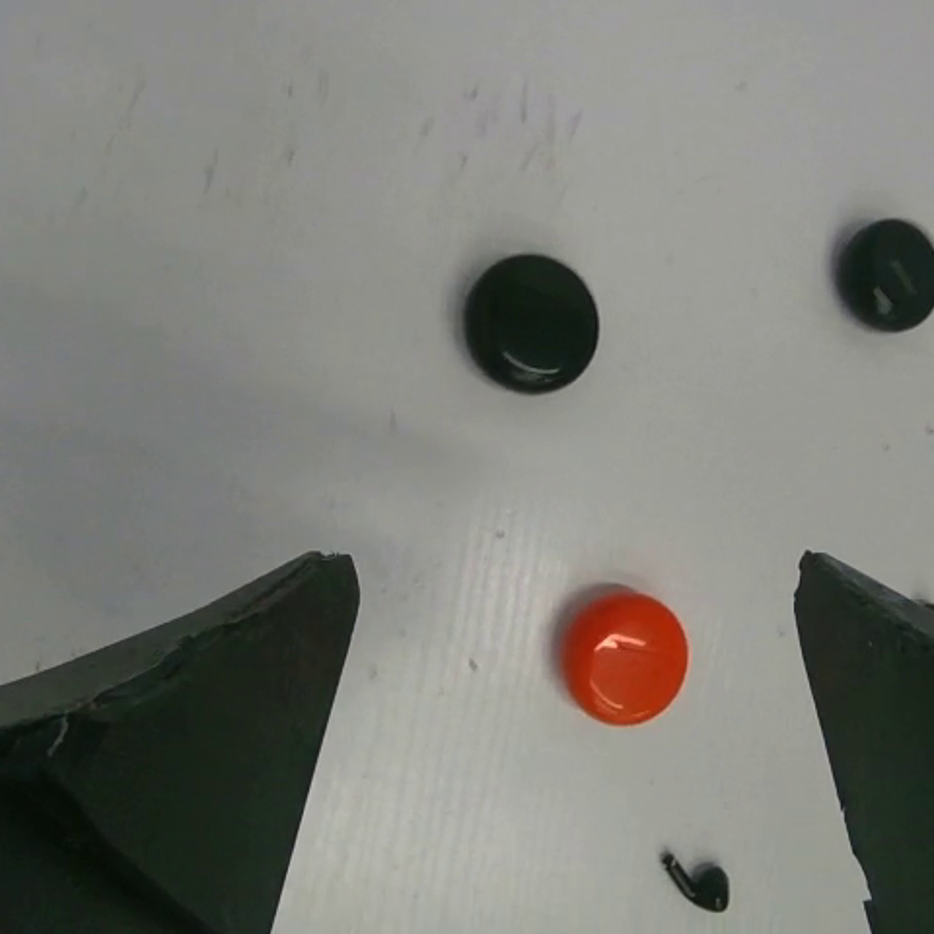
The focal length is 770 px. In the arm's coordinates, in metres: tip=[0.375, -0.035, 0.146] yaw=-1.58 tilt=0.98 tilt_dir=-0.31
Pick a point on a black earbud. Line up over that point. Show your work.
Black earbud: at (705, 886)
Spot straight below the gripper: (427, 538)
Gap right in the picture ~ 0.114 m
Gap up in the picture ~ -0.142 m
Picture right, in the arm's axes = (cos(yaw), sin(yaw)) = (cos(-1.58), sin(-1.58)) = (-0.009, -1.000)
Picture up, in the arm's axes = (-sin(yaw), cos(yaw)) = (1.000, -0.009)
Move = gap right * picture right + gap up * picture up = 0.114 * (-0.009, -1.000) + (-0.142) * (1.000, -0.009) = (-0.143, -0.113) m
Goal = tip + move = (0.375, -0.035) + (-0.143, -0.113) = (0.232, -0.148) m
Distance to move = sqrt((-0.143)**2 + (-0.113)**2) = 0.182 m
Lined up to begin with (within 0.02 m)? 0.182 >= 0.02, so no
